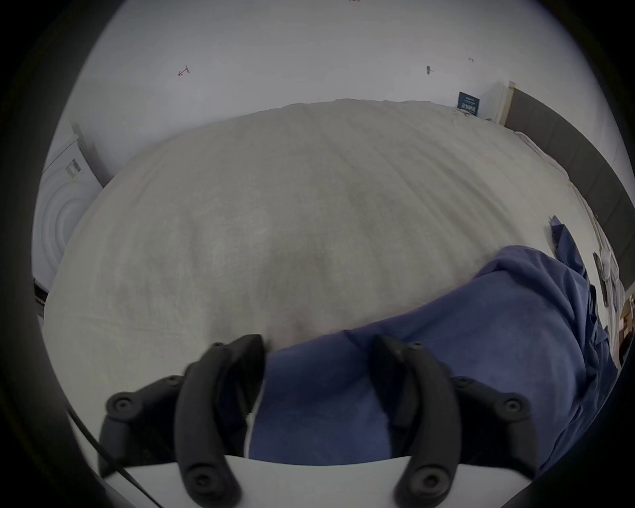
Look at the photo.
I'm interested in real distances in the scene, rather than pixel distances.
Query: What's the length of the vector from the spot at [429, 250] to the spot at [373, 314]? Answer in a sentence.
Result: The Euclidean distance from the spot at [429, 250] to the spot at [373, 314] measures 7.2 centimeters.
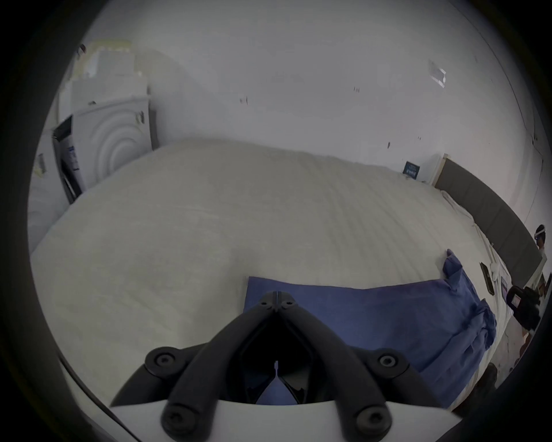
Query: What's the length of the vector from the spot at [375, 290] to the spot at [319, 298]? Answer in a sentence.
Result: The Euclidean distance from the spot at [375, 290] to the spot at [319, 298] measures 10.3 centimeters.
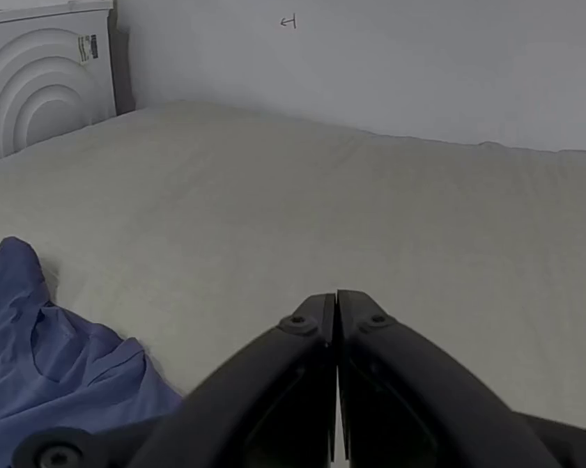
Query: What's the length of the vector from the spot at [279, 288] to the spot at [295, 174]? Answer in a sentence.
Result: The Euclidean distance from the spot at [279, 288] to the spot at [295, 174] measures 30.8 centimeters.
